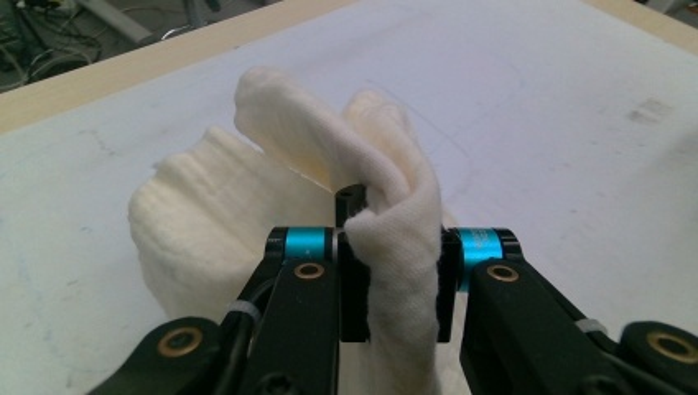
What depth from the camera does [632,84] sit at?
350mm

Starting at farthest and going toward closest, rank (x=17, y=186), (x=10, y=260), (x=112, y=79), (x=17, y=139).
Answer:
(x=112, y=79), (x=17, y=139), (x=17, y=186), (x=10, y=260)

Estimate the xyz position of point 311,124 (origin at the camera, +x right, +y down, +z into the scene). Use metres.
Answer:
(-0.011, -0.022, 0.105)

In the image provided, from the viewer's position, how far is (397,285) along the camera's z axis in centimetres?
8.0

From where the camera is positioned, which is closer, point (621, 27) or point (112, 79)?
point (112, 79)

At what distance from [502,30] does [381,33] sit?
0.14 metres

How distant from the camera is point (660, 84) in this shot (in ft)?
1.16

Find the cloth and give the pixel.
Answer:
[330,190]

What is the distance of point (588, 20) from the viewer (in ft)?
1.36

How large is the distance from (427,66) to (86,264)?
1.026 ft

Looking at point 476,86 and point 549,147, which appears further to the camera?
point 476,86

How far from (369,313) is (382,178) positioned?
34 mm

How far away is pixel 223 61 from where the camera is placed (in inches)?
12.81

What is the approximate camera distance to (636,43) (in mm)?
394

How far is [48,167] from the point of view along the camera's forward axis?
0.25 m

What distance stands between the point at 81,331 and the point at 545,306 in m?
0.22

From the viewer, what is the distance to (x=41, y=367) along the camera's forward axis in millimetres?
178

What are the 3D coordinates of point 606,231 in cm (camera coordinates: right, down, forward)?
(18.1, 2.4, 24.9)
